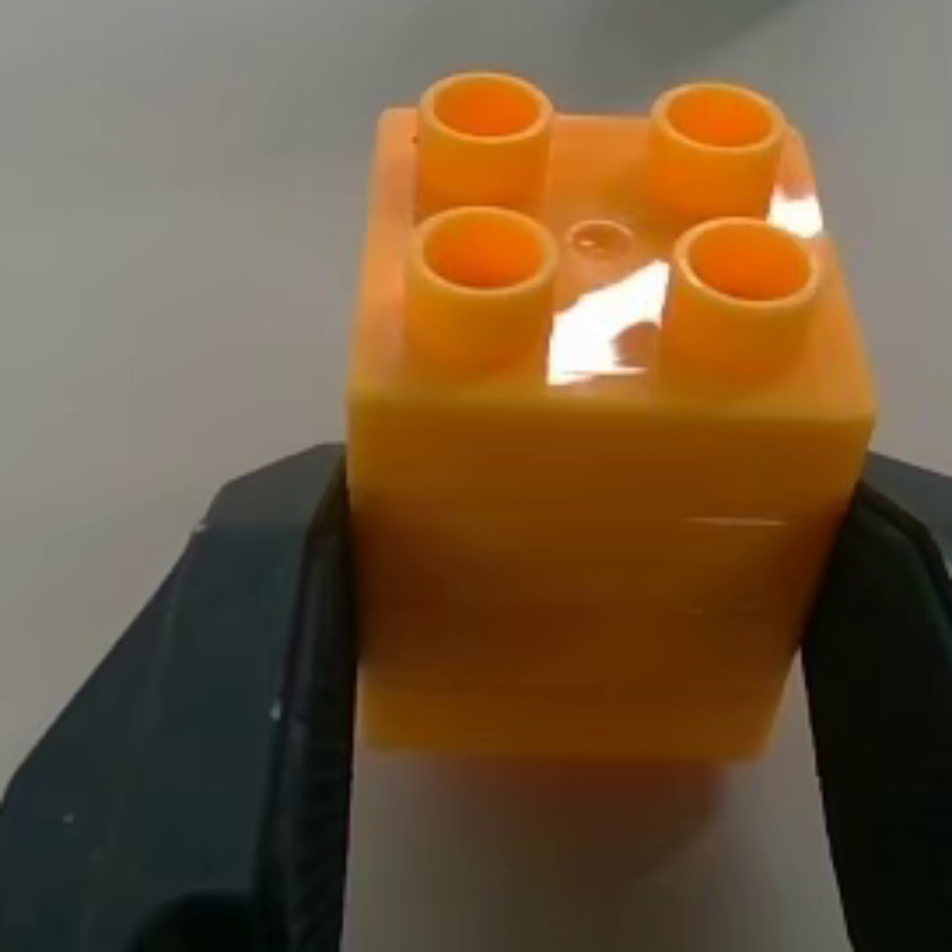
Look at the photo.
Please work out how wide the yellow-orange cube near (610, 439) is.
1.2in
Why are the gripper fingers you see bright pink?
They aren't pink; they're dark, nearly black.
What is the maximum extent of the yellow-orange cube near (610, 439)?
1.9in
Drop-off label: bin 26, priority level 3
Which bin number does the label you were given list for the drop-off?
The label lists bin 26 for the drop-off.
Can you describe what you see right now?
A yellow-orange toy block with four round studs on top sits between two dark gripper fingers, over a plain pale surface.
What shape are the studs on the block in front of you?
Hollow cylinders.
